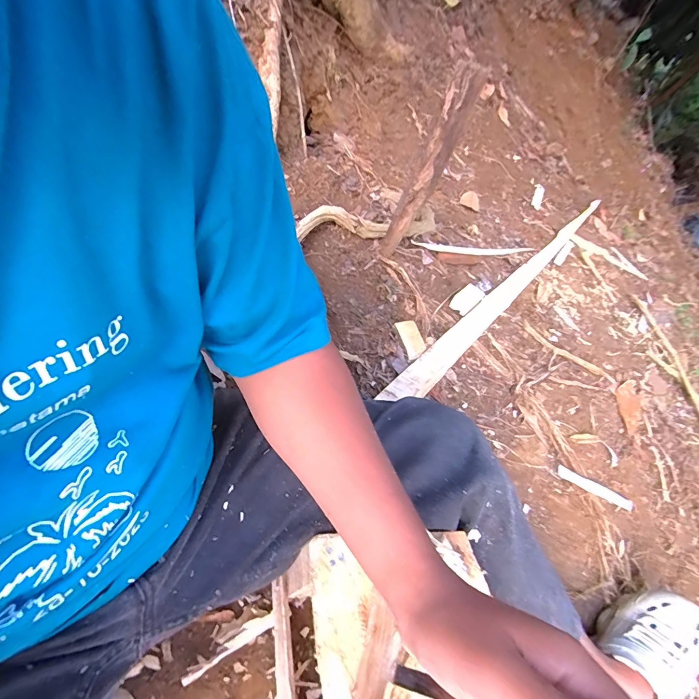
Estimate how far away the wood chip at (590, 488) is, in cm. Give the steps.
Opposite edges: (557, 469), (633, 508)
Real span ≈ 16.0 cm
Span in pixels = √((633 − 557)² + (508 − 469)²) = 85 px
Focal length ≈ 380 px
Distance = focal length × real span ÷ span in pixels = 380 × 16.0 ÷ 85 = 71.5 cm
